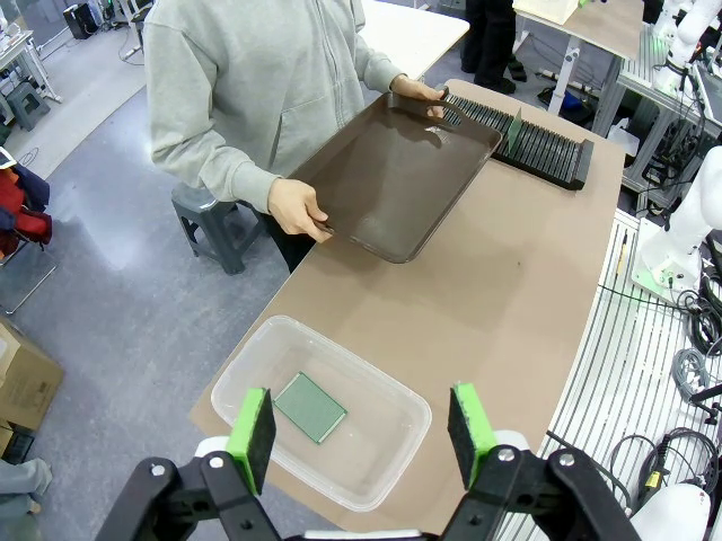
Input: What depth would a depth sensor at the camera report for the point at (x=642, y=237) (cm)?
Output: The point at (x=642, y=237) appears at a camera distance of 99.1 centimeters.
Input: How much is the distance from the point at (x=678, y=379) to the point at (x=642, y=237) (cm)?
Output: Measured point to point, the point at (x=678, y=379) and the point at (x=642, y=237) are 42.8 centimeters apart.
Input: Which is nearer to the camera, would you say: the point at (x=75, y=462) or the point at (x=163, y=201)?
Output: Of the point at (x=75, y=462) and the point at (x=163, y=201), nearest the camera position is the point at (x=75, y=462).
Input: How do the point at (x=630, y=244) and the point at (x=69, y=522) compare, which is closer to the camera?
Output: Of the point at (x=630, y=244) and the point at (x=69, y=522), the shallower in depth is the point at (x=630, y=244).
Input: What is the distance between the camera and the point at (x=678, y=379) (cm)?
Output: The z-distance from the camera to the point at (x=678, y=379) is 78.7 centimeters.
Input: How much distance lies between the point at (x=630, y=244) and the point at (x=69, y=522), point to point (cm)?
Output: Measured point to point, the point at (x=630, y=244) and the point at (x=69, y=522) are 246.5 centimeters apart.
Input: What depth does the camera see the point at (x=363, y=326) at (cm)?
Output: The scene depth at the point at (x=363, y=326) is 78.2 centimeters.
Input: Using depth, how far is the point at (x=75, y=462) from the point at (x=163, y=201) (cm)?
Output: Taking depth into account, the point at (x=75, y=462) and the point at (x=163, y=201) are 152.0 centimeters apart.
